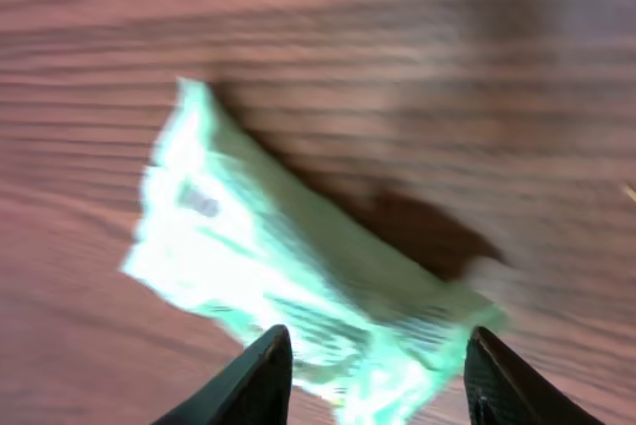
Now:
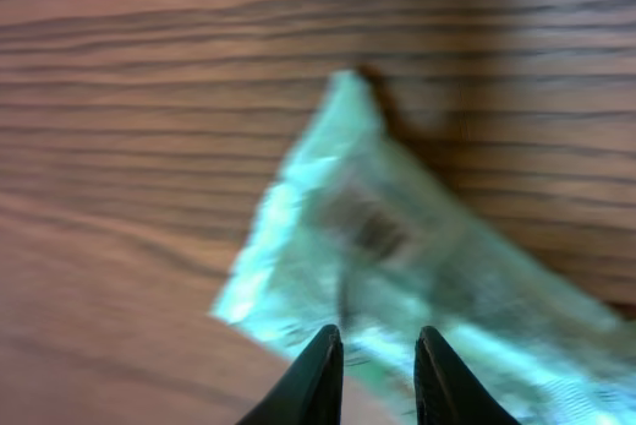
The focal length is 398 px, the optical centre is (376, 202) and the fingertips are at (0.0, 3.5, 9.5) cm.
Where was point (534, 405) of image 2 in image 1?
[359, 345]
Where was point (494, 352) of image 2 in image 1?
[320, 302]
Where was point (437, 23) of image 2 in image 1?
[271, 39]
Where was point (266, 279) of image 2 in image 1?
[158, 245]
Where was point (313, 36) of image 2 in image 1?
[183, 49]
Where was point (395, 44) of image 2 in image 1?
[242, 56]
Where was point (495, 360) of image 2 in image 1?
[324, 308]
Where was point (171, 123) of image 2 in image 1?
[92, 117]
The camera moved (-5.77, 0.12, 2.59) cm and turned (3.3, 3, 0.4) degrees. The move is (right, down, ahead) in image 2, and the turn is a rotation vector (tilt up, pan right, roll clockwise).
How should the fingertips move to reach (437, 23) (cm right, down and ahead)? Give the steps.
Same point in image 1: (271, 39)
Lens distortion: small
With the camera's turn undone = (271, 39) rotated by (-3.3, -3, -0.4) degrees = (250, 64)
Disparity in x = 250 - 437 = -187 px
Pixels from centre = 250 - 376 = -126 px
Depth = (focal length * move right - pixels from centre * move ahead) / disparity = (398 * (-5.77) - (-126) * 2.59) / (-187) = (-2296.46 - (-326.34)) / (-187) = -1970.12 / (-187) = 10.5 cm
Right of the camera = (x - centre x) * depth / focal length = (437 - 376) * 10.5 / 398 = 1.6 cm
Down from the camera = (y - centre y) * depth / focal length = (23 - 202) * 10.5 / 398 = -4.7 cm
Offset = (right, down, depth) - fingertips = (1.6, -4.7, 10.5) - (0.0, 3.5, 9.5) = (1.6, -8.2, 1.0) cm
Is that point where the fingertips would close? no
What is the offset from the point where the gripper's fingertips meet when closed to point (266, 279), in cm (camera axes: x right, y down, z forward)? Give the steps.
Same point in image 1: (158, 245)
Lens distortion: small
With the camera's turn undone = (158, 245) rotated by (-3.3, -3, -0.4) degrees = (129, 272)
Disparity in x = 129 - 266 = -137 px
Pixels from centre = 129 - 376 = -247 px
Depth = (focal length * move right - pixels from centre * move ahead) / disparity = (398 * (-5.77) - (-247) * 2.59) / (-137) = (-2296.46 - (-639.73)) / (-137) = -1656.73 / (-137) = 12.1 cm
Right of the camera = (x - centre x) * depth / focal length = (266 - 376) * 12.1 / 398 = -3.3 cm
Down from the camera = (y - centre y) * depth / focal length = (279 - 202) * 12.1 / 398 = 2.3 cm
Offset = (right, down, depth) - fingertips = (-3.3, 2.3, 12.1) - (0.0, 3.5, 9.5) = (-3.3, -1.2, 2.6) cm
Is that point where the fingertips would close? no
